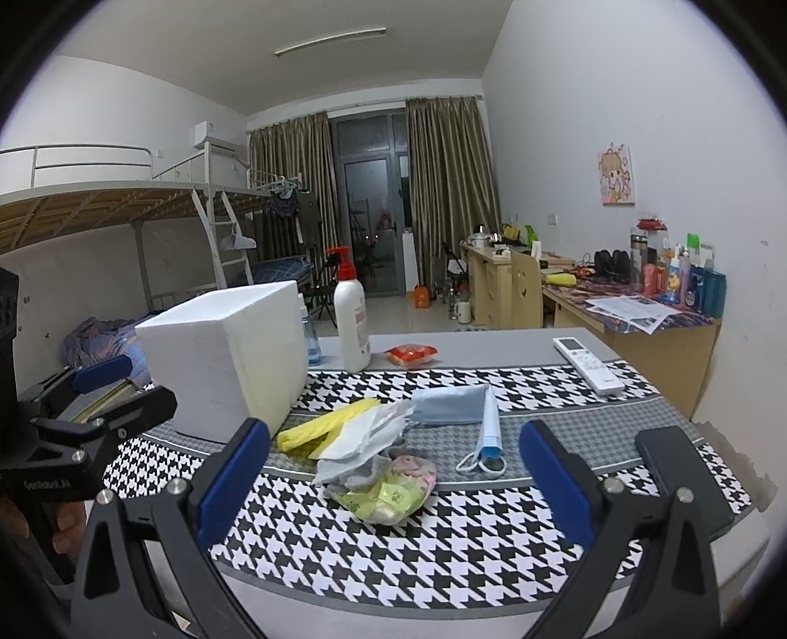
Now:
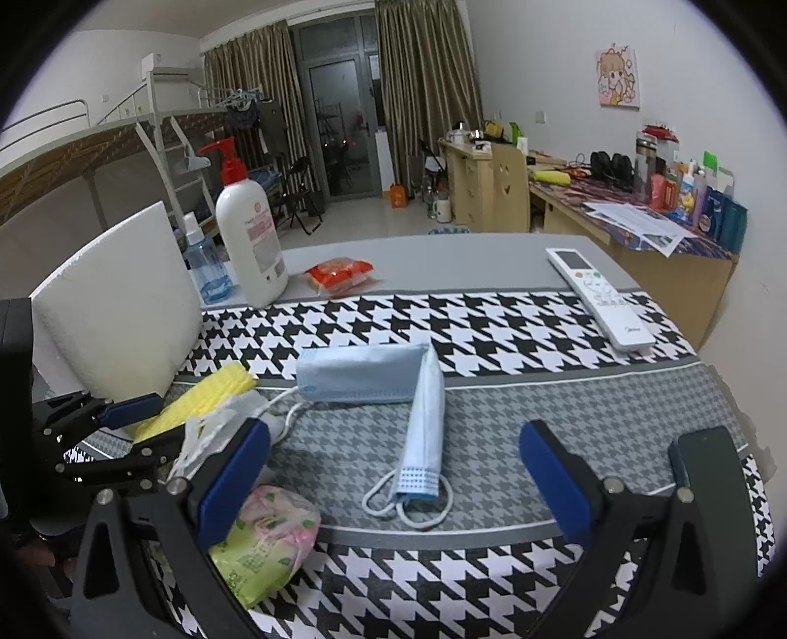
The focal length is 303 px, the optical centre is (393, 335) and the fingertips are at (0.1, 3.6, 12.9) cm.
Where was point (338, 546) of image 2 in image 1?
[444, 492]
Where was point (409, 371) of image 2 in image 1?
[478, 401]
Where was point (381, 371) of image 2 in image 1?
[464, 401]
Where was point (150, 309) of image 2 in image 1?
[286, 357]
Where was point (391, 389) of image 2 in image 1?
[466, 414]
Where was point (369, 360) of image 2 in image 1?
[457, 393]
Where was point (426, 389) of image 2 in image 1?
[490, 406]
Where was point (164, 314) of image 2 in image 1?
[293, 363]
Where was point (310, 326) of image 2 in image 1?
[398, 385]
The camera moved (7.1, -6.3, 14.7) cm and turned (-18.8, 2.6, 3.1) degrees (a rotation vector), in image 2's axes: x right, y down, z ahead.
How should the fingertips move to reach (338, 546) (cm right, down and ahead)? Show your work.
Match in image 1: (444, 492)
Lens distortion: too large to triangulate
Estimated depth ≈ 13.5 cm
Right of the camera ≈ -3.0 cm
Down from the camera ≈ 11.7 cm
Offset = (right, down, depth) - fingertips = (-3.0, 11.7, 13.5) - (0.1, 3.6, 12.9) = (-3.1, 8.1, 0.6) cm
Would the fingertips close on that exact spot? no
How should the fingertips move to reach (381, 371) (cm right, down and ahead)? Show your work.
Match in image 1: (464, 401)
Lens distortion: small
Corrected for the turn = (464, 401) rotated by (18.8, -2.6, -3.1) degrees = (449, 297)
Shift in y = 297 - 371 = -74 px
Pixels from centre = 297 - 335 = -38 px
Depth = (focal length × move down - pixels from centre × move ahead) / shift = (303 × (-6.3) - (-38) × 14.7) / (-74) = (-1908.9 - (-558.6)) / (-74) = -1350.3 / (-74) = 18.2 cm
Right of the camera = (x - centre x) × depth / focal length = (381 - 393) × 18.2 / 303 = -0.7 cm
Down from the camera = (y - centre y) × depth / focal length = (371 - 335) × 18.2 / 303 = 2.2 cm
Offset = (right, down, depth) - fingertips = (-0.7, 2.2, 18.2) - (0.1, 3.6, 12.9) = (-0.8, -1.4, 5.3) cm
Would the fingertips close on that exact spot? no
